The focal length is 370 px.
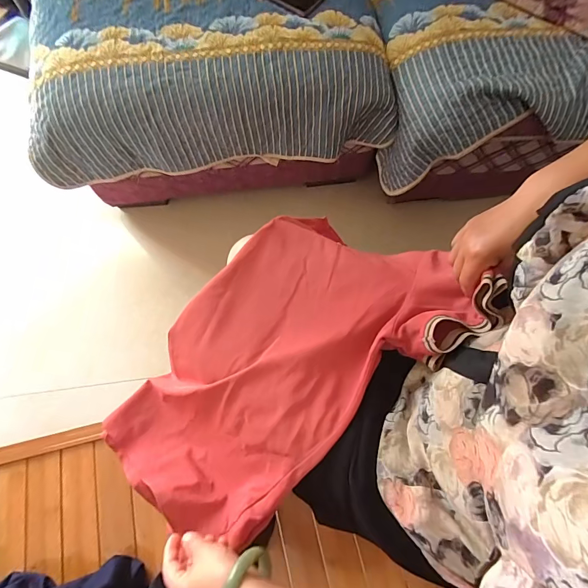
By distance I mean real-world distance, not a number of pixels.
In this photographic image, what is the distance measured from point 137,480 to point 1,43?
1.507m

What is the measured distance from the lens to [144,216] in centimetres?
102.8

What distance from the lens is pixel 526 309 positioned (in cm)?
24.8

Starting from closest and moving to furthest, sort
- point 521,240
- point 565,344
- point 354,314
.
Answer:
point 565,344 < point 521,240 < point 354,314

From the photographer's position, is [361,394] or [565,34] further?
[565,34]

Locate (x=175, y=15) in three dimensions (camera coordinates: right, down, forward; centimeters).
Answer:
(-22.8, -53.7, 71.3)

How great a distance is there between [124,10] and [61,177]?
34.8 centimetres

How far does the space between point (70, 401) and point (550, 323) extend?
96.6cm

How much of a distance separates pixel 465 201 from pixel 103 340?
3.444ft

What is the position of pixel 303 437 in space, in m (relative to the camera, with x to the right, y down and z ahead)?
(0.011, 0.163, 0.423)

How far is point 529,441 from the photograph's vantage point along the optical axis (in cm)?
21.9

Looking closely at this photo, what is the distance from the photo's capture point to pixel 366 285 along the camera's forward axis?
0.475 metres

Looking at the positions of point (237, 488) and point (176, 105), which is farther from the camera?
point (176, 105)

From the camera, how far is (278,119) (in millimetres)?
743

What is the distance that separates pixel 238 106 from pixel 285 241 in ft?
1.213

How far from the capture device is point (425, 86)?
72.6 cm

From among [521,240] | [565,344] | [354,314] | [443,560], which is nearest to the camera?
[565,344]

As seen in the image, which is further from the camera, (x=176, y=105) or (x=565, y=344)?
(x=176, y=105)

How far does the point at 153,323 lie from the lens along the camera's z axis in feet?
3.196

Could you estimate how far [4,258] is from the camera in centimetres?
121.2

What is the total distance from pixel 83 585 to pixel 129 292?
0.658 meters

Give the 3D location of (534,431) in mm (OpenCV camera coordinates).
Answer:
(142, 82, 219)

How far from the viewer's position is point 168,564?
0.411 m
